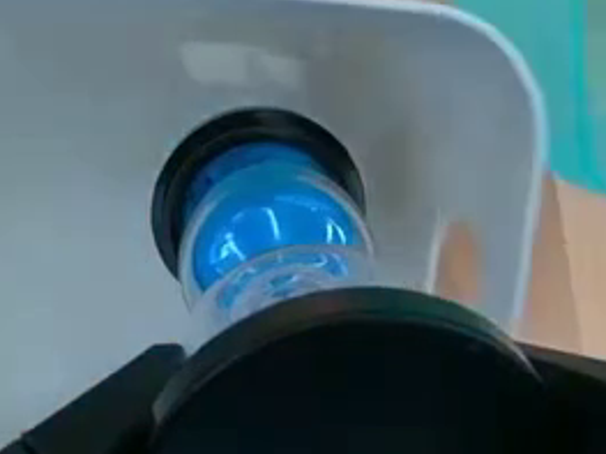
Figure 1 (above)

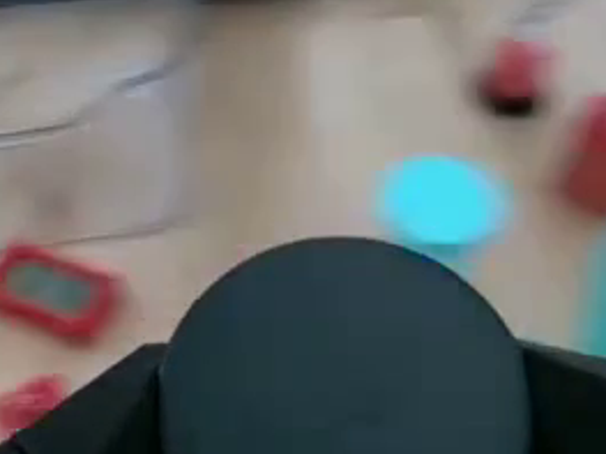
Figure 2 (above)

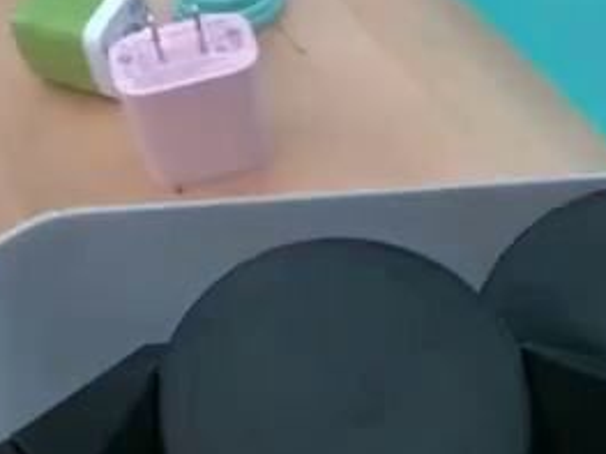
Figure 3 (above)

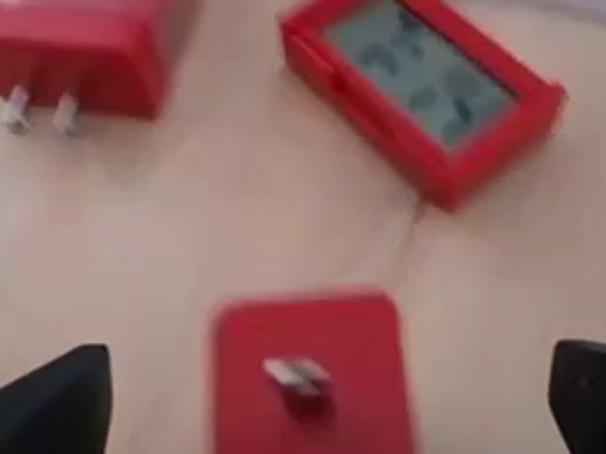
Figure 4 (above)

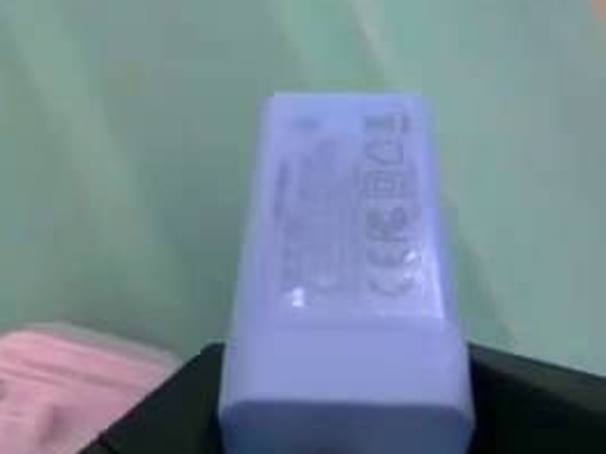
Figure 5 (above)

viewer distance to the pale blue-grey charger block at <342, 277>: 0.09 m.
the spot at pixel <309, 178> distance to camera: 0.10 m.
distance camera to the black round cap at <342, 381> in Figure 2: 0.09 m.
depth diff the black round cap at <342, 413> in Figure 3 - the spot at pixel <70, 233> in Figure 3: -0.05 m.
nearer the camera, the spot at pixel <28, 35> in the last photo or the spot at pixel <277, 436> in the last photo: The spot at pixel <277, 436> in the last photo.
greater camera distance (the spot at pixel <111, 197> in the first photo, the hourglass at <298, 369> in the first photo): The spot at pixel <111, 197> in the first photo.
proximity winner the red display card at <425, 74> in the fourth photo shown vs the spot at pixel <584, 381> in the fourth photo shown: The spot at pixel <584, 381> in the fourth photo shown.
